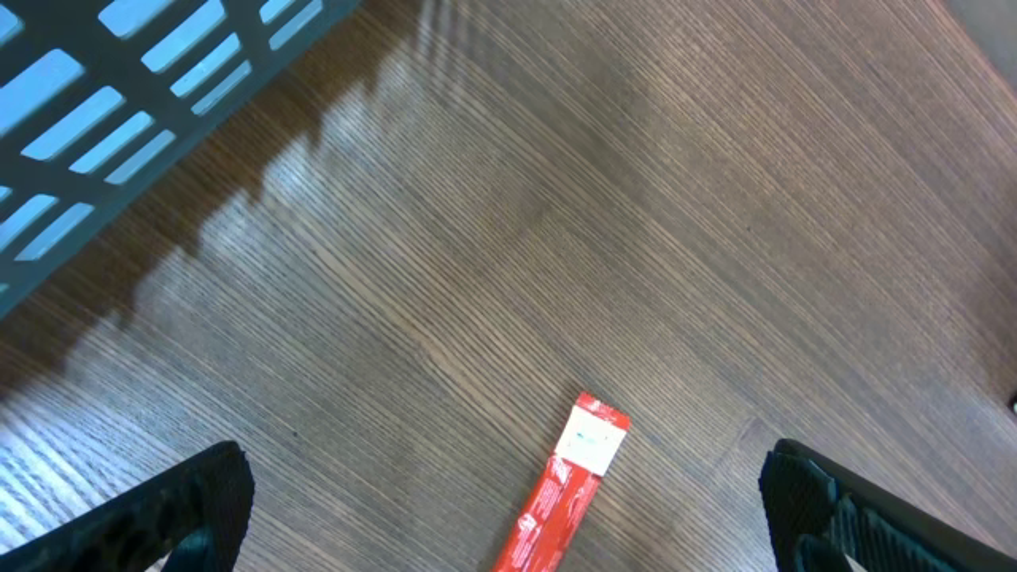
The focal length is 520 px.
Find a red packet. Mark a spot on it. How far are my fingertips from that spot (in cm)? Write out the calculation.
Where the fingertips would meet: pixel (504, 470), depth ≈ 9.5 cm
Red packet: pixel (595, 431), depth ≈ 25.5 cm
Ahead = object depth − fingertip depth = 25.5 − 9.5 = 16.0 cm
Right of the fingertips ≈ 4.3 cm
Down from the fingertips ≈ 3.7 cm
Straight-line distance = √(ahead² + right² + down²) = √(16.0² + 4.3² + 3.7²) = 17.0 cm
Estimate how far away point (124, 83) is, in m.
0.139
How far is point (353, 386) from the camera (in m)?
0.238
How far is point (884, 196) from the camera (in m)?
0.308
